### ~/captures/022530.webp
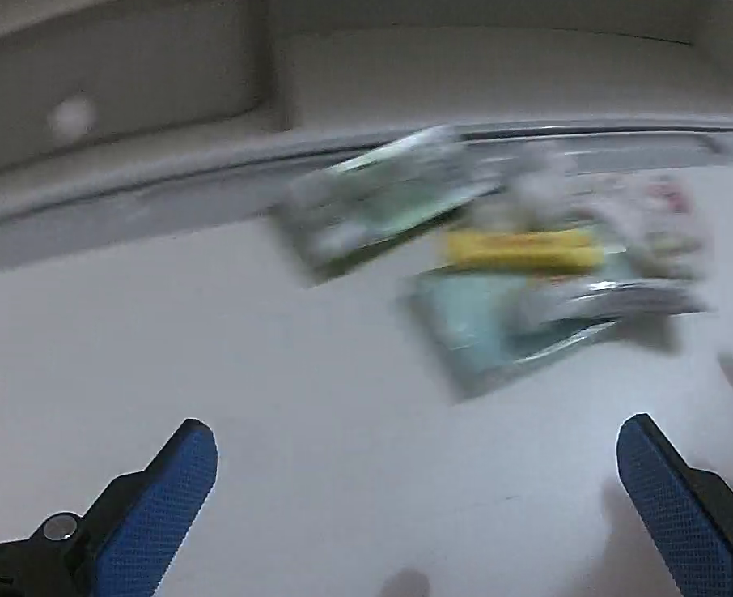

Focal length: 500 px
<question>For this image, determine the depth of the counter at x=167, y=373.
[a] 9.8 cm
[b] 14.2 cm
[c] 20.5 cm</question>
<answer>[c]</answer>
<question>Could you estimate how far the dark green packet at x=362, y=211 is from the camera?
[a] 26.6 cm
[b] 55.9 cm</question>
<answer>[a]</answer>
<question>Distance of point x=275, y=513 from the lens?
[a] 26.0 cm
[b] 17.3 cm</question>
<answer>[b]</answer>
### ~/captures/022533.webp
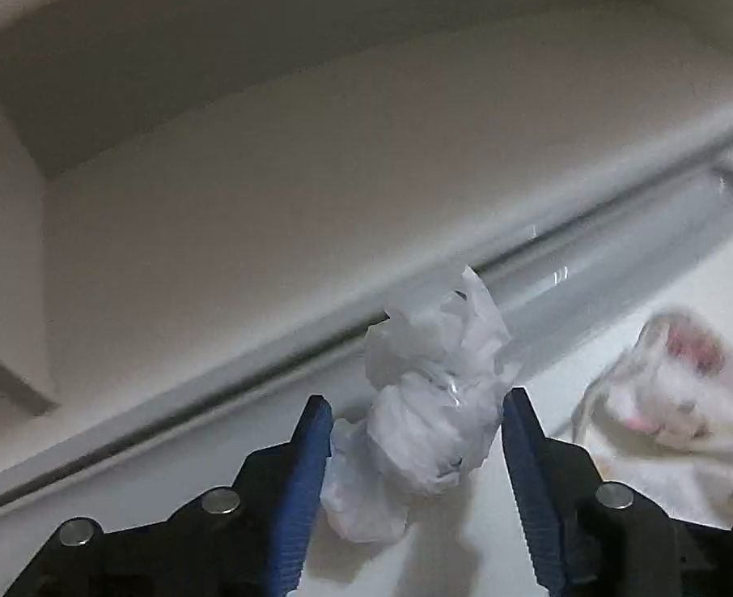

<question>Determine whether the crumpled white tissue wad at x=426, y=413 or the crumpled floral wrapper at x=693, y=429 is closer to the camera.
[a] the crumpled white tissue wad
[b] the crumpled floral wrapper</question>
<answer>[a]</answer>
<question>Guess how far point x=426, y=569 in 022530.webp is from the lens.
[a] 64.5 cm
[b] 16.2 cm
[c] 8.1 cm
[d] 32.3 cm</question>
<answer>[b]</answer>
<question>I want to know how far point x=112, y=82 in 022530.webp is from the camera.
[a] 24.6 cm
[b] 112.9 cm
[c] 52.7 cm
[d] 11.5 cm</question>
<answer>[a]</answer>
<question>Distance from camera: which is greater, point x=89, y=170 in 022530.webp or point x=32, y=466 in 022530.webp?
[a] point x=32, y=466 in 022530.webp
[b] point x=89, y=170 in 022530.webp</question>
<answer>[b]</answer>
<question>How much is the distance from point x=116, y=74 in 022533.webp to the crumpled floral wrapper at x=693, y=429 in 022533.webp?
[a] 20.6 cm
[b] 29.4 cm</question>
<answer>[b]</answer>
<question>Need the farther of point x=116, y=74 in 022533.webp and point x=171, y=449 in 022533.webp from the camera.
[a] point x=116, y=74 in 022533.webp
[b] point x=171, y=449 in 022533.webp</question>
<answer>[a]</answer>
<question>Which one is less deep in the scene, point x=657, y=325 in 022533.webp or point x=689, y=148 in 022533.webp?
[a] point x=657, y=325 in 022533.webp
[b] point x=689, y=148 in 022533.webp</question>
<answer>[a]</answer>
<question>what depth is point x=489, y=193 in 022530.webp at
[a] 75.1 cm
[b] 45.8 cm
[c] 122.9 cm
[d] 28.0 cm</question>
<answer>[d]</answer>
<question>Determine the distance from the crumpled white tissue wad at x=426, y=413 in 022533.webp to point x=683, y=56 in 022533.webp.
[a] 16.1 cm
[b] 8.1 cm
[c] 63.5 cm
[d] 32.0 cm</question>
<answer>[d]</answer>
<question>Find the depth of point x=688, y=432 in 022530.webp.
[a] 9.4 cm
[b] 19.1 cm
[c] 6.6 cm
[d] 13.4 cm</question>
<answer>[b]</answer>
